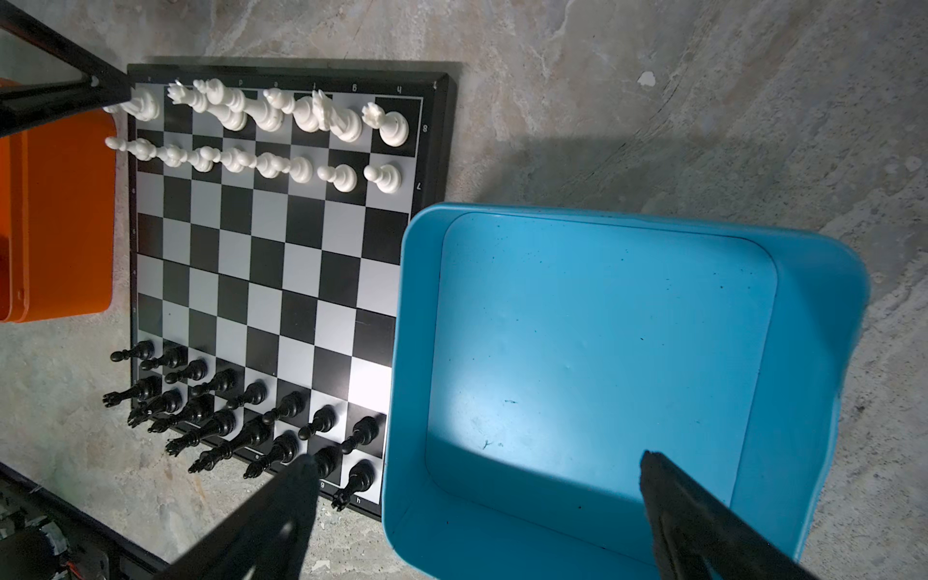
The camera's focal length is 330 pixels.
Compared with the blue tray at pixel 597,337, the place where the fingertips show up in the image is lower.
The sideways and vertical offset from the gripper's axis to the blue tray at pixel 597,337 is 7.2 cm right and 2.4 cm down.
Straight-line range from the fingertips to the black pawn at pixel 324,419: 17.7 cm.
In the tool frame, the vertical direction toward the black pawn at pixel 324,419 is down.
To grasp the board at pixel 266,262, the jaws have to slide left.
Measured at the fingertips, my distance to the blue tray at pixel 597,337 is 12.3 cm.
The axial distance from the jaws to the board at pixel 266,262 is 16.0 cm.
